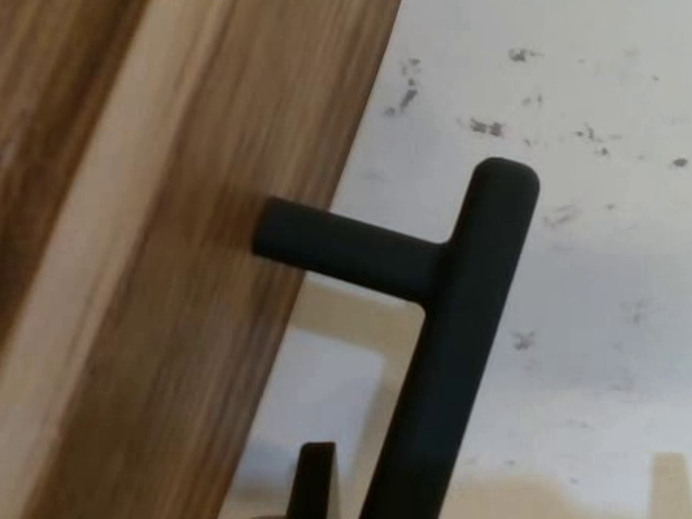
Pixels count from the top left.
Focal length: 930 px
**Which one is closer up, the handle @ (452, 352) or pixel (73, 48)?**
Pixel (73, 48).

**Could you estimate how far pixel (592, 383) is from the camera?**
9.9 inches.

**From where this photo was taken, how far away is pixel (234, 443)?**
9.9 inches.

**In terms of distance from the camera, does pixel (294, 110) exceed pixel (8, 257)?**
Yes.

